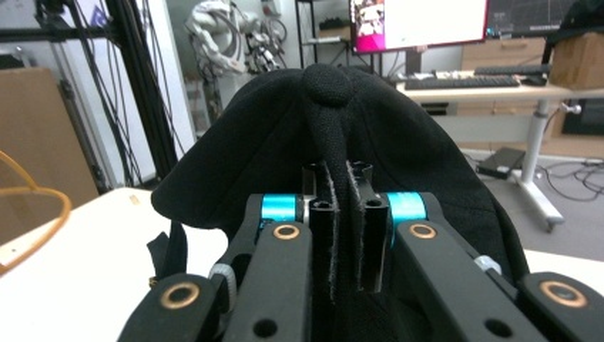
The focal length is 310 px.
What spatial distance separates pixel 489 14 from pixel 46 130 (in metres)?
2.28

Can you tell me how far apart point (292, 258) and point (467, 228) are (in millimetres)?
93

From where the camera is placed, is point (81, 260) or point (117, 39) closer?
point (81, 260)

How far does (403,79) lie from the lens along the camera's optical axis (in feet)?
5.09

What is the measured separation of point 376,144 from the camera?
10.8cm

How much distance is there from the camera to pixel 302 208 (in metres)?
0.09

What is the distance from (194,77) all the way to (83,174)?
150.3 cm

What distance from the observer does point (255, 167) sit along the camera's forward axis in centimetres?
10.4

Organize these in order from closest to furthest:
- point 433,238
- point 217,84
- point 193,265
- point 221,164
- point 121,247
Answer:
point 433,238 → point 221,164 → point 193,265 → point 121,247 → point 217,84

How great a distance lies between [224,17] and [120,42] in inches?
71.65

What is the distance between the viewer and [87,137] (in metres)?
1.78

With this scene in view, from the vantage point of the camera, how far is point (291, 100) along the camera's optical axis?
96 millimetres

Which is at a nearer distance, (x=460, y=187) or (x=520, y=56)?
(x=460, y=187)

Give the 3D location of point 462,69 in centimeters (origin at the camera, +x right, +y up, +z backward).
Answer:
(114.8, 72.7, -220.8)

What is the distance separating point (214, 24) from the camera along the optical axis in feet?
8.92

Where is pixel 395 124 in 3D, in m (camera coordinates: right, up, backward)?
(0.033, 0.016, -0.110)

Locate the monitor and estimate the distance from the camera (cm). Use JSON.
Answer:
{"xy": [416, 22], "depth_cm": 148.6}

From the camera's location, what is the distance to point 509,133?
1.67 metres
